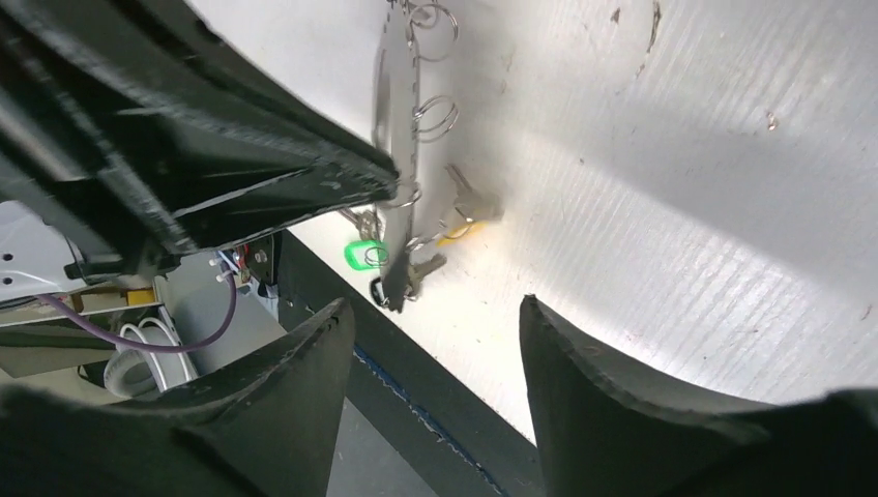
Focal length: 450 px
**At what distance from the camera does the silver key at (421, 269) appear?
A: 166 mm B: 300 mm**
B

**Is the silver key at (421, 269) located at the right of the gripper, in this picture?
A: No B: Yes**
A

